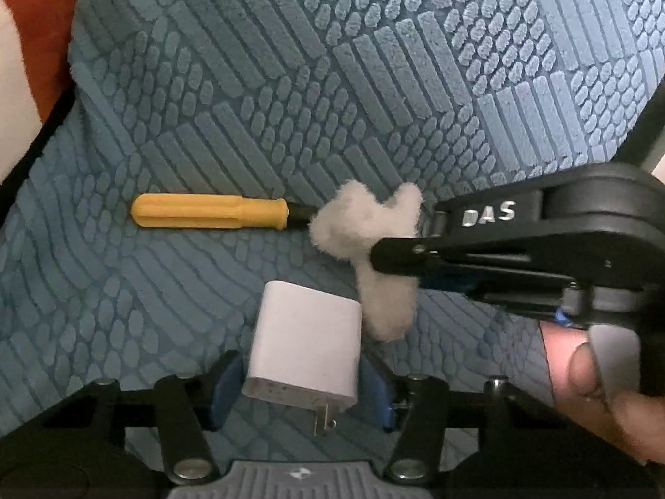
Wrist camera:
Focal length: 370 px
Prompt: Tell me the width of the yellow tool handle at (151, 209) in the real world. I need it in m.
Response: 0.020 meters wide.

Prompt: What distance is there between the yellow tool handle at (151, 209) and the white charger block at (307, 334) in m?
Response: Somewhere around 0.115 meters.

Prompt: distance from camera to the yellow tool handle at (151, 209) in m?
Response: 0.199 meters, roughly.

